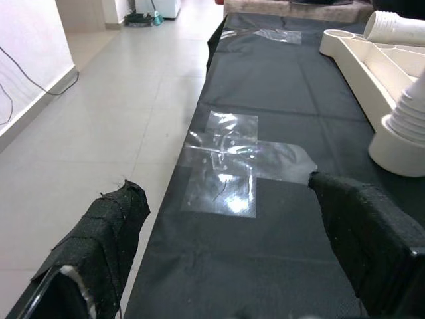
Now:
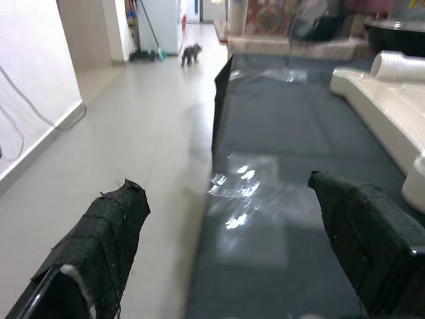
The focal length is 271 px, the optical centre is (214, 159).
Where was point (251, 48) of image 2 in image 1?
[248, 9]
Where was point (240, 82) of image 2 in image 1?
[231, 41]
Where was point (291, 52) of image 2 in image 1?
[290, 14]
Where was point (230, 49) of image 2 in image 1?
[225, 9]
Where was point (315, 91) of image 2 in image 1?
[308, 51]
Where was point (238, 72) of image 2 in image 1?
[231, 31]
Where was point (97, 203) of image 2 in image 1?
on the gripper
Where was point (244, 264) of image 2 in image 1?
[213, 212]
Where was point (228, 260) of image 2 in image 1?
[198, 208]
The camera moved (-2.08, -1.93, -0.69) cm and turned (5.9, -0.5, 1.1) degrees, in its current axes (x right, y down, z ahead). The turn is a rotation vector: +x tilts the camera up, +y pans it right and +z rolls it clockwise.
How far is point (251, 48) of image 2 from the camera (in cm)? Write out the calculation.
Same point in image 1: (248, 9)
Lens distortion: small
Without the rotation = (248, 9) rotated by (-5.9, 0.5, -1.1) degrees = (246, 43)
Parallax in x = 246 - 251 = -5 px, too small to triangulate
Estimated depth ≈ 107.5 cm
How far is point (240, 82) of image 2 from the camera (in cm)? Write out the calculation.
Same point in image 1: (231, 41)
Lens distortion: small
Without the rotation = (231, 41) rotated by (-5.9, 0.5, -1.1) degrees = (231, 73)
Parallax in x = 231 - 240 = -9 px, too small to triangulate
Estimated depth ≈ 57.8 cm
